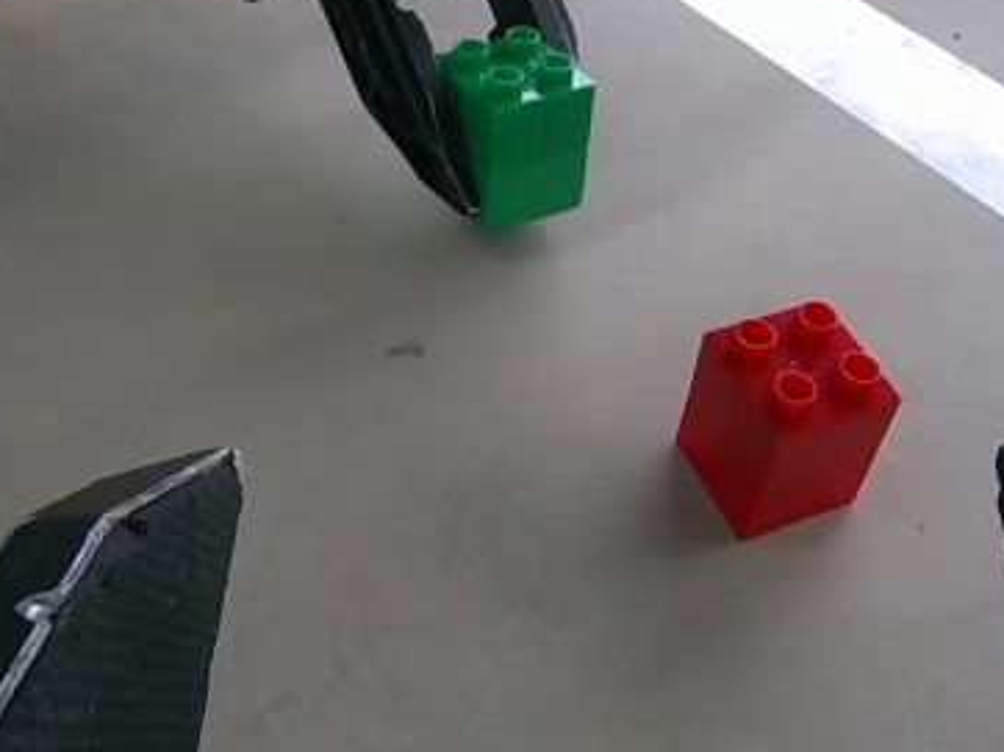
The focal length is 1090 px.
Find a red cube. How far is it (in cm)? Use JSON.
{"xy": [789, 412], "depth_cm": 21.2}
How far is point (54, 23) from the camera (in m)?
0.355
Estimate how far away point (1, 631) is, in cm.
6.6
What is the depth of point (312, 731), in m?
0.201
